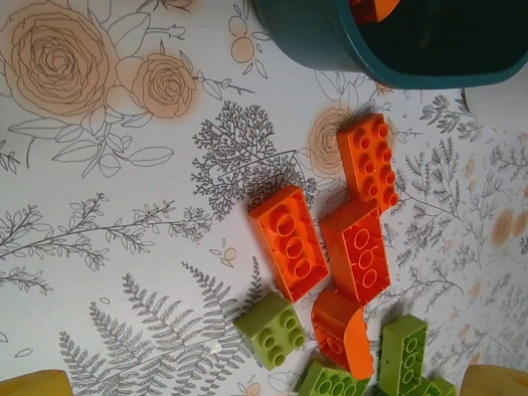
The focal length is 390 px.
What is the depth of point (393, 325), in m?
0.314
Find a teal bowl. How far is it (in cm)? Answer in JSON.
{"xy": [434, 44], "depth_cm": 23.6}
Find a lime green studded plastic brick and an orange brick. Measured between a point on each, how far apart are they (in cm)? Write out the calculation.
Lime green studded plastic brick: at (274, 331), depth: about 22.3 cm
Orange brick: at (281, 221), depth: about 21.7 cm
Difference in the image plane: about 6.2 cm
Depth difference = 22.3 - 21.7 = 0.6 cm
Total distance = sqrt(difference in the image plane^2 + depth difference^2) = sqrt(6.2^2 + 0.6^2) = 6.2 cm
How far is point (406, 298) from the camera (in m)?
0.329
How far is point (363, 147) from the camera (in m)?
0.230
